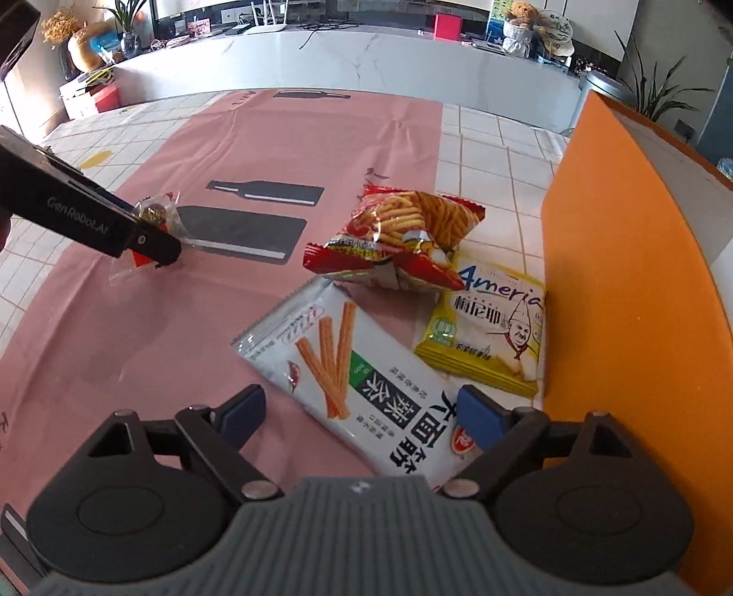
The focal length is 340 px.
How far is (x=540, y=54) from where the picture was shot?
1.131 m

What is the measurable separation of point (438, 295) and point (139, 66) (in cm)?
221.5

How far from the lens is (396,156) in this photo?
281 mm

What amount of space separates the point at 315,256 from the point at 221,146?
0.717ft

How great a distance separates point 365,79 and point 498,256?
1.527 m

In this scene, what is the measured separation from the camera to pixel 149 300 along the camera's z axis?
7.34 inches

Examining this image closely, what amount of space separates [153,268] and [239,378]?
0.358 feet

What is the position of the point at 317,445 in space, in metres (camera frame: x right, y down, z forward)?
(-0.020, 0.060, 0.144)

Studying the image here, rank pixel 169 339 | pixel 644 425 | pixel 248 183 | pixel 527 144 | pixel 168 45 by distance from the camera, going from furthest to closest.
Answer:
pixel 168 45
pixel 527 144
pixel 248 183
pixel 169 339
pixel 644 425

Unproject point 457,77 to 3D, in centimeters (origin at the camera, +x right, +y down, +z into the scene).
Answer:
(42.7, -104.3, 124.2)

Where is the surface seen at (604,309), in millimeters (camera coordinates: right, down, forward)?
(107, 0, 125)

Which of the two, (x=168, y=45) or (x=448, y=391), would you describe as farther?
(x=168, y=45)

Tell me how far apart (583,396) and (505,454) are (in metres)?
0.084

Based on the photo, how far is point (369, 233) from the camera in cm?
15.9

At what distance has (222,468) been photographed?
0.206ft

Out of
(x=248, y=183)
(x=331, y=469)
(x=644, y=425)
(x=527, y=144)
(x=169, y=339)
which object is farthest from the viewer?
(x=527, y=144)

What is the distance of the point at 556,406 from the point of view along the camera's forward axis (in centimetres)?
14.5

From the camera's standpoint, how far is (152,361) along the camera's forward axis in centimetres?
16.4

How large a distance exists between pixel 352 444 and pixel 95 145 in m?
0.503

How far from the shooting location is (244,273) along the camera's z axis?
7.87 inches

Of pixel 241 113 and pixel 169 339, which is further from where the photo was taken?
pixel 241 113

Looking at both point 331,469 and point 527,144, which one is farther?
point 527,144

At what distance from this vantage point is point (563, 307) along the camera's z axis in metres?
0.171
